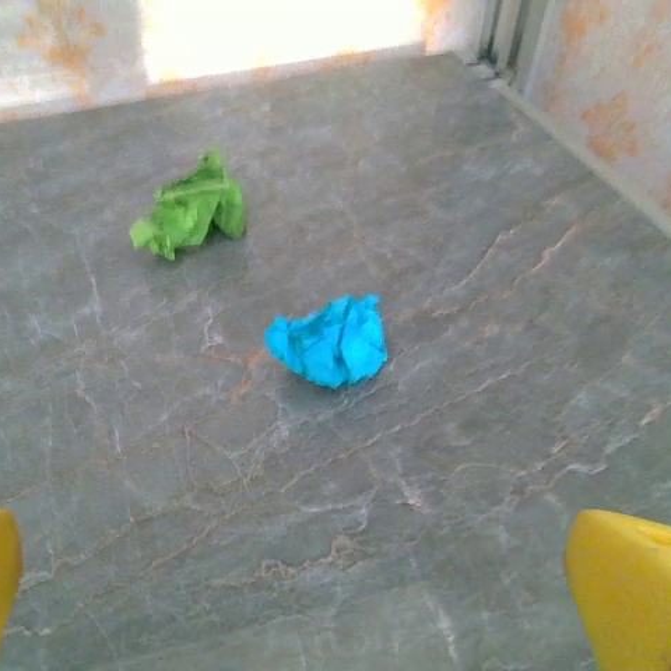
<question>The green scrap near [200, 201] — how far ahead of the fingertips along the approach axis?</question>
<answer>around 19.1 cm</answer>
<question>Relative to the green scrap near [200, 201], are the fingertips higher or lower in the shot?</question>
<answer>lower</answer>
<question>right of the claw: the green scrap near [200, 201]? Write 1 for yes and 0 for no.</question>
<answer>0</answer>
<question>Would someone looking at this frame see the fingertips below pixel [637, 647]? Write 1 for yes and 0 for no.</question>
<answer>0</answer>
